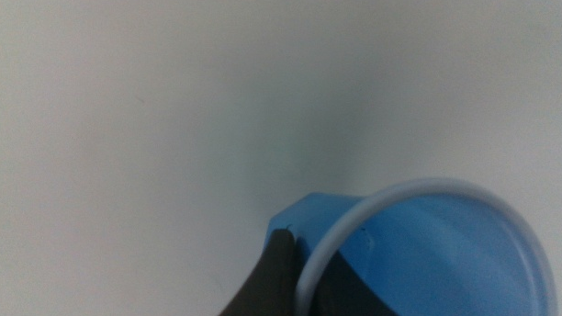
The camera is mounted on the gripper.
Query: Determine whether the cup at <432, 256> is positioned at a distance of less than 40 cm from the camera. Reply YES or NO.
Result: YES.
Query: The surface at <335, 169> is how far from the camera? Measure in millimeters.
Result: Approximately 205 mm.
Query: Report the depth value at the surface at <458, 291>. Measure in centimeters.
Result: Approximately 16.8 cm.
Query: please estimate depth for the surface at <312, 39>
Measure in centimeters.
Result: Approximately 20.5 cm.
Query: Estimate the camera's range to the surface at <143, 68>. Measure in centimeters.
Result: Approximately 19.1 cm.
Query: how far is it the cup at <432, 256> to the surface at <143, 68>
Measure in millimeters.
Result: Approximately 151 mm.
